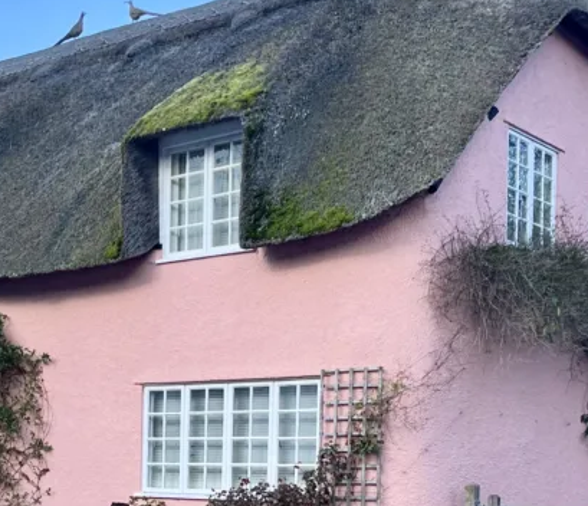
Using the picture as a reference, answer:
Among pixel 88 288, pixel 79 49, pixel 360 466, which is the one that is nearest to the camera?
pixel 360 466

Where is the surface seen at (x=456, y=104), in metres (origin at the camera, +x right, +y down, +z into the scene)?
(1.59, -1.46, 12.79)

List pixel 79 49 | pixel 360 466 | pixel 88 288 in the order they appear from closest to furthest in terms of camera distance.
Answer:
pixel 360 466, pixel 88 288, pixel 79 49

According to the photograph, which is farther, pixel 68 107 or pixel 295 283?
pixel 68 107

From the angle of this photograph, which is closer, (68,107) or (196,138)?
(196,138)

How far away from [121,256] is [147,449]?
220 centimetres

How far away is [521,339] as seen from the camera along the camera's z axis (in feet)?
43.8

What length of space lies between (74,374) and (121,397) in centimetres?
89

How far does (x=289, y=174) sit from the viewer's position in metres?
13.4

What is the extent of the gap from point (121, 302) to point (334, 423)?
3472mm

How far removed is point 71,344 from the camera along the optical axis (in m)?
15.7

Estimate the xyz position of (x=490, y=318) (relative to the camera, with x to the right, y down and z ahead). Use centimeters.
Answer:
(192, 64, 1285)

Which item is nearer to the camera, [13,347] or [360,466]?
[360,466]

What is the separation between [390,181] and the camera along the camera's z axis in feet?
41.0

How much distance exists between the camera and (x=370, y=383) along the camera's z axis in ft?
41.8

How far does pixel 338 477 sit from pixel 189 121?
4235 millimetres

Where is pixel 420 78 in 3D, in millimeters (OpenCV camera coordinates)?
(1295, -1790, 13372)

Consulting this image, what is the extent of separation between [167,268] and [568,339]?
4.45m

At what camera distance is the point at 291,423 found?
1344 cm

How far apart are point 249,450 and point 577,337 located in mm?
3647

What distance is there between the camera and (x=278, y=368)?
1349 cm

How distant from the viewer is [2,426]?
16.2m

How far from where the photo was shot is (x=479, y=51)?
13.4m
